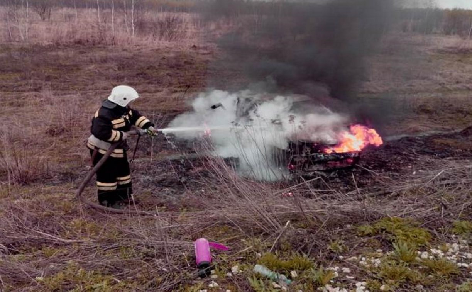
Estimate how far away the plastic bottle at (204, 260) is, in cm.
346.3
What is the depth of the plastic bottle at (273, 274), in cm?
335.5
